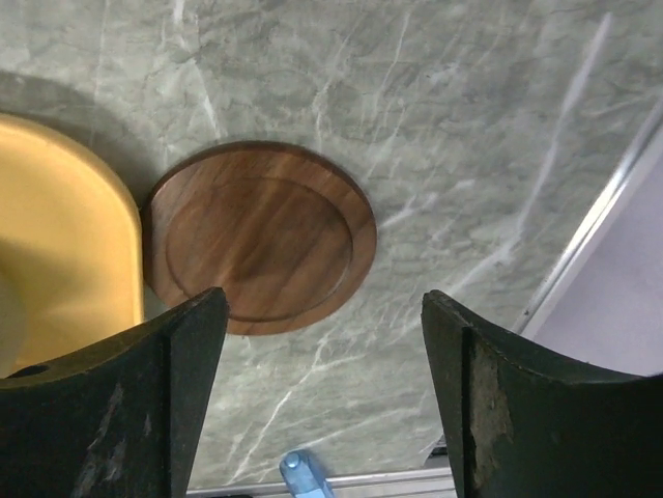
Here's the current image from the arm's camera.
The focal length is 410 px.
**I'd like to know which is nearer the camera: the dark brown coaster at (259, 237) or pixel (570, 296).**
dark brown coaster at (259, 237)

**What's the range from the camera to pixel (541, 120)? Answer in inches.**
5.8

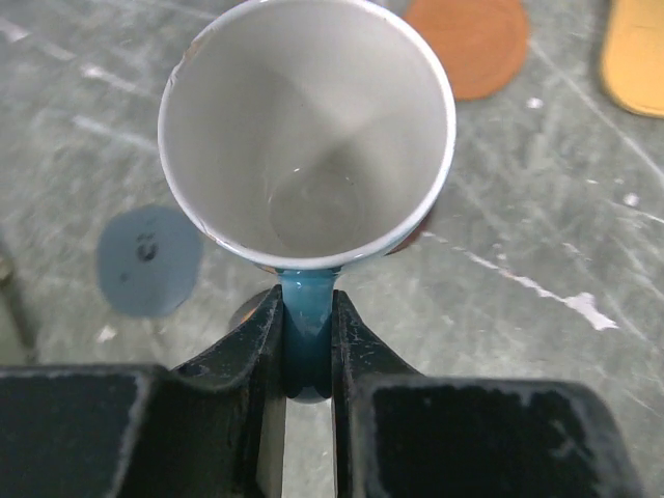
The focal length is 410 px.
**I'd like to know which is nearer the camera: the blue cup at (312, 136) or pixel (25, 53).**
blue cup at (312, 136)

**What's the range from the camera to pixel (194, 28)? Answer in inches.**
12.2

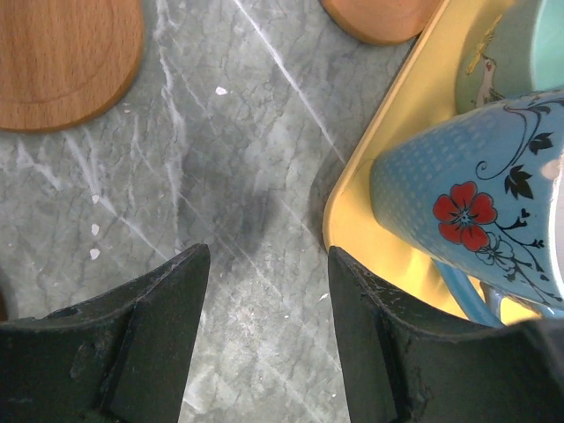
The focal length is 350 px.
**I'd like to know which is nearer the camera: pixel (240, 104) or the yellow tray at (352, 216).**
pixel (240, 104)

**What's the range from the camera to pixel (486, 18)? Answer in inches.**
8.6

